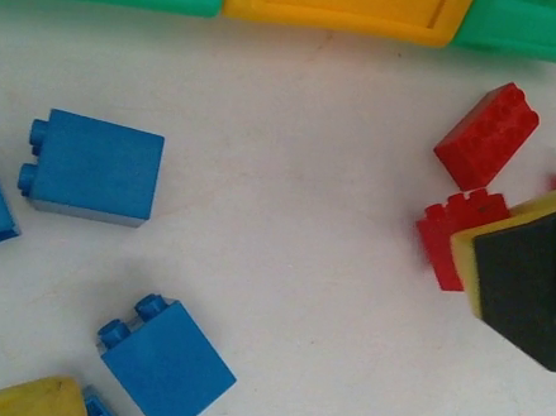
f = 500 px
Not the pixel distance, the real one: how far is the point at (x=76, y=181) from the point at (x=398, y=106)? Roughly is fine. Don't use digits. Seventeen centimetres
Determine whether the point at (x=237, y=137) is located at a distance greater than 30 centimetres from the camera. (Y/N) N
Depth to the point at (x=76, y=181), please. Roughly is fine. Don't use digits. Eighteen centimetres
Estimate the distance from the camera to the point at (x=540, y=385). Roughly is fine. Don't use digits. Twenty-eight centimetres
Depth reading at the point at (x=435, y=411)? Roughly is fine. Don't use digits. Twenty-five centimetres
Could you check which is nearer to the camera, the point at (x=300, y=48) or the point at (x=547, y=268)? The point at (x=547, y=268)
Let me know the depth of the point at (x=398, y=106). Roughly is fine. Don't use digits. Twenty-seven centimetres
